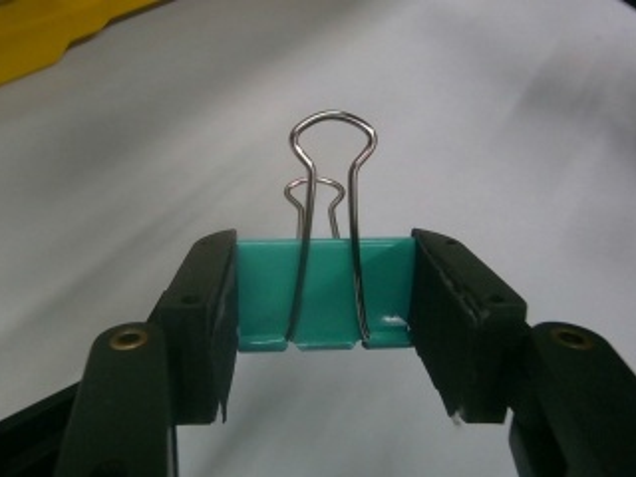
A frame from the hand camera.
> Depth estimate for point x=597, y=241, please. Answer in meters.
0.236 m
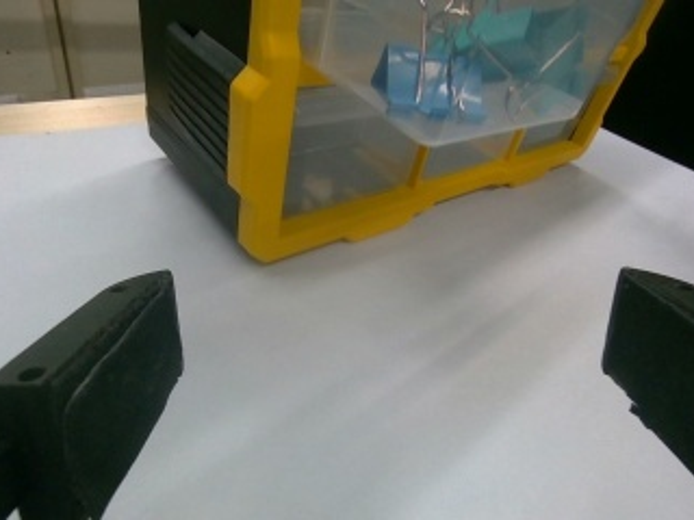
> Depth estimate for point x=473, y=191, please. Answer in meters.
0.403 m
